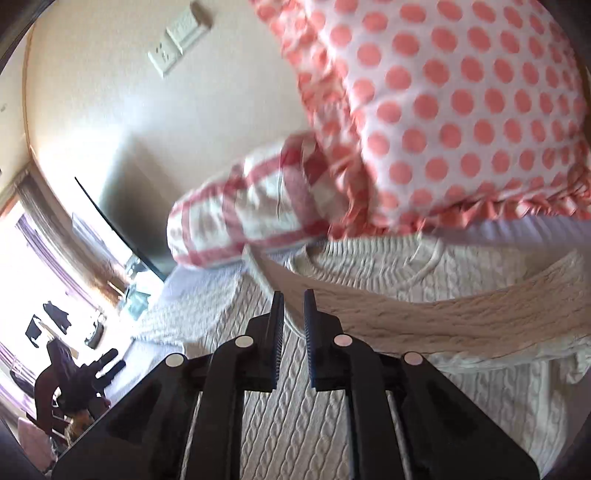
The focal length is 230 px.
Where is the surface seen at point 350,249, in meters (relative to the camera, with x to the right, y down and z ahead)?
(0.079, 0.012, 0.318)

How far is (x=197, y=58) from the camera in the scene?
0.308m

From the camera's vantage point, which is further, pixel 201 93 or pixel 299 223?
pixel 201 93

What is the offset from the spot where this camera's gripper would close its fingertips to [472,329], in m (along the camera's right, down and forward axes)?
(0.159, 0.044, 0.017)

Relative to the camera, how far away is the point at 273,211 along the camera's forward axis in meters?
0.331

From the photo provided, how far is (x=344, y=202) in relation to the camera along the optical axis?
307mm

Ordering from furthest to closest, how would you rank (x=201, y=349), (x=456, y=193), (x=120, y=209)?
(x=120, y=209) > (x=201, y=349) > (x=456, y=193)

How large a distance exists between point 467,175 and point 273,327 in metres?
0.262

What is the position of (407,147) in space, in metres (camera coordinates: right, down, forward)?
(0.126, -0.104, 0.218)

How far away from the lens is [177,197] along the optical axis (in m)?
0.660

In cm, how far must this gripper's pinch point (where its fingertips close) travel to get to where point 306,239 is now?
22.7

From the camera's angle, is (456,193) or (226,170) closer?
(456,193)

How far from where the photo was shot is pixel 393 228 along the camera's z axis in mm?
299

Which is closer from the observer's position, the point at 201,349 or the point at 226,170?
the point at 201,349

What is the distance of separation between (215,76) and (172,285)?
51.1cm

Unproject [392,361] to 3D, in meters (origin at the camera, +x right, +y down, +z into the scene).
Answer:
(0.034, 0.043, 0.067)

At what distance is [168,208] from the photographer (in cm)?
72.0

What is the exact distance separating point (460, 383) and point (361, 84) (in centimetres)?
31.5

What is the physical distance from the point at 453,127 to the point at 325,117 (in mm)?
169

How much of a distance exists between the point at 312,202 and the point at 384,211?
99mm

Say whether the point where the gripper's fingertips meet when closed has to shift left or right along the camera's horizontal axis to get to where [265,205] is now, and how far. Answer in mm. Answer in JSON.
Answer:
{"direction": "left", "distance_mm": 46}

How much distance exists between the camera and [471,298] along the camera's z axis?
17.4 cm

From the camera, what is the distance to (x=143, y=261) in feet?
2.578

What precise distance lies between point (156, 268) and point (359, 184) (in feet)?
2.952

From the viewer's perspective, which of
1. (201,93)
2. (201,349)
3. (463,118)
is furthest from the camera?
(201,93)

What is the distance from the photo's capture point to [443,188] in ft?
0.731

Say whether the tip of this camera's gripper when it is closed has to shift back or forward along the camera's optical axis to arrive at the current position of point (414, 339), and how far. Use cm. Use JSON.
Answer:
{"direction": "forward", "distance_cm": 4.2}
